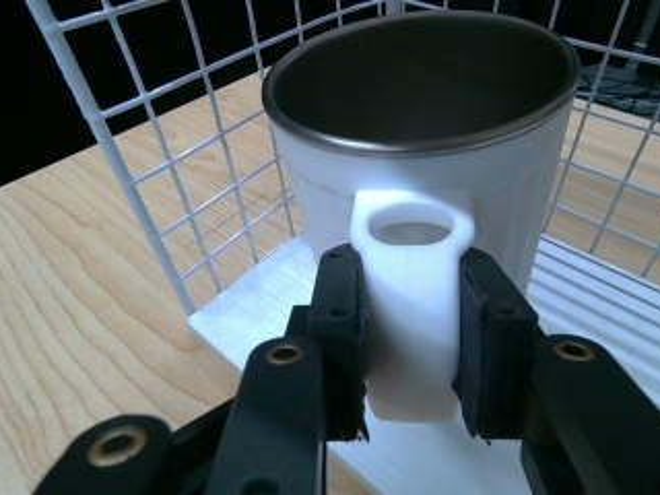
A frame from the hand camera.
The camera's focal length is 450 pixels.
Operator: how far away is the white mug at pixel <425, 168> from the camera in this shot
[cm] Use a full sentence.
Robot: The white mug at pixel <425, 168> has a depth from the camera of 8.0 centimeters.
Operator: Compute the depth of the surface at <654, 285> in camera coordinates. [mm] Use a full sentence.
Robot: The surface at <654, 285> has a depth from the camera of 199 millimeters.
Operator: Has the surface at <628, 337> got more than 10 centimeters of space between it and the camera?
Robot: yes
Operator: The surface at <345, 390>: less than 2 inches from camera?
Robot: no
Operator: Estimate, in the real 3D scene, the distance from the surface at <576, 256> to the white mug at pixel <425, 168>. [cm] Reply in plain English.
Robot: Straight-line distance, the surface at <576, 256> to the white mug at pixel <425, 168>: 17.4 centimeters.
